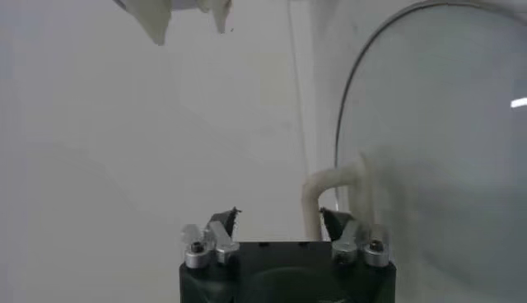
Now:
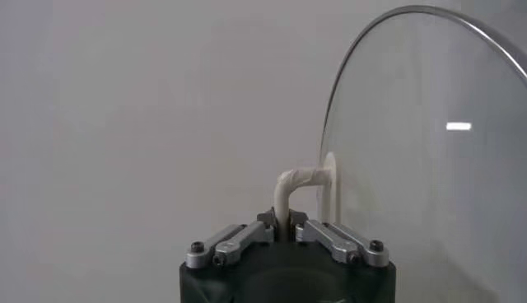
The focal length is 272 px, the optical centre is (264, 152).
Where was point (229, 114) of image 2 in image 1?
[96, 159]
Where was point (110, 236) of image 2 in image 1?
out of view
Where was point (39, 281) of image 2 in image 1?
out of view
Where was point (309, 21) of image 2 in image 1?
[186, 73]
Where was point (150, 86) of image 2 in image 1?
[4, 122]
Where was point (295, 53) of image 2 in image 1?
[171, 102]
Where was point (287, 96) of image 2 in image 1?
[160, 143]
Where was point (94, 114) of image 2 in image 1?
out of view
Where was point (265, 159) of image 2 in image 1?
[133, 207]
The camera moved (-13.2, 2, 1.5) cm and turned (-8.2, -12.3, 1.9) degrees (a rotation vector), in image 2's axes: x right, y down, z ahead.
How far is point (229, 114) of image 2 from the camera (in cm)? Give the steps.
Same point in image 1: (96, 159)
Lens distortion: small
Without the rotation = (96, 159) rotated by (8.2, 12.3, -1.9) degrees = (167, 125)
Parallax in x = 167 − 229 = -62 px
Pixels from centre = 167 − 264 = -97 px
Depth = (focal length × move right − pixels from centre × move ahead) / parallax = (272 × (-13.2) − (-97) × 1.5) / (-62) = (-3590.4 − (-145.5)) / (-62) = -3444.9 / (-62) = 55.6 cm
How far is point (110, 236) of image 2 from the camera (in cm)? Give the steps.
Same point in image 1: out of view, so can't triangulate
Depth ≈ 60.2 cm
